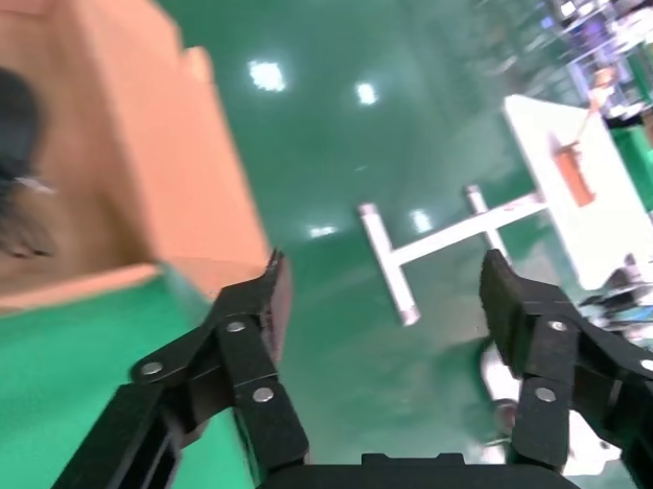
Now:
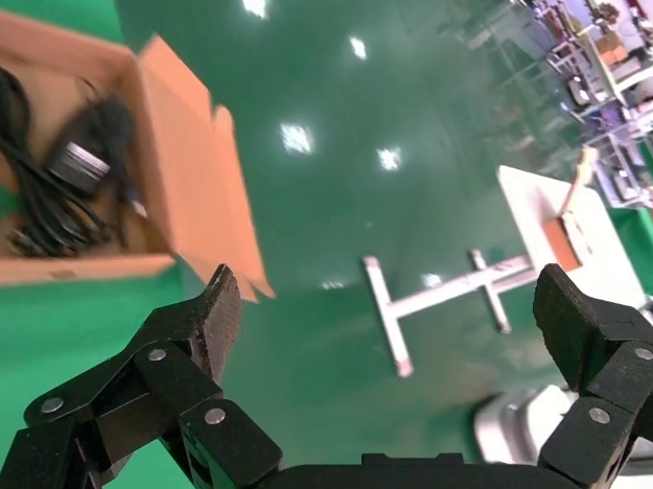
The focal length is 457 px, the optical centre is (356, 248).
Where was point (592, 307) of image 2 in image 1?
on the gripper
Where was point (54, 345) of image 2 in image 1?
out of view
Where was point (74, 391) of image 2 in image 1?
on the gripper
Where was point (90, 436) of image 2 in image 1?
on the gripper
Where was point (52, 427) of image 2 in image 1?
on the gripper
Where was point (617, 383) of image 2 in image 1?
on the gripper
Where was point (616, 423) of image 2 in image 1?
on the gripper
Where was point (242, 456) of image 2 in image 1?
on the gripper
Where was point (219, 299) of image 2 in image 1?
on the gripper
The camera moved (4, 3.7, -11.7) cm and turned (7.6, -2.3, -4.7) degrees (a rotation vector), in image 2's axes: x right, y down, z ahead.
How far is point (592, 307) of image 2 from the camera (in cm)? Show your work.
Match in image 1: it moves with the camera, so can't triangulate
Depth ≈ 11.9 cm
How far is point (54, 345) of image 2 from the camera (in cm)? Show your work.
Match in image 1: out of view, so can't triangulate
Depth ≈ 38.6 cm
